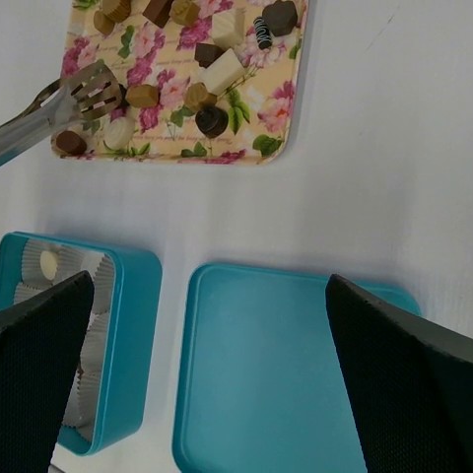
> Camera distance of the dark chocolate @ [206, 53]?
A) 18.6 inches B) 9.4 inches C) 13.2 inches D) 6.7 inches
C
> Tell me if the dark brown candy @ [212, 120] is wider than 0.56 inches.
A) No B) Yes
B
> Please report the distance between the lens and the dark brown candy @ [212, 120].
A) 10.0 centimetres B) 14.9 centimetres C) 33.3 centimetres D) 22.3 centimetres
C
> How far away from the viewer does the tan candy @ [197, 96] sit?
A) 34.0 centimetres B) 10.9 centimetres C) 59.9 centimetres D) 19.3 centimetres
A
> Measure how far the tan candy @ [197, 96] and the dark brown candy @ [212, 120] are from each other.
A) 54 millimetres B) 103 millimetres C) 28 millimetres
C
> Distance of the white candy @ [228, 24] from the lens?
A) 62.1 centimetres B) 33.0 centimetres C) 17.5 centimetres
B
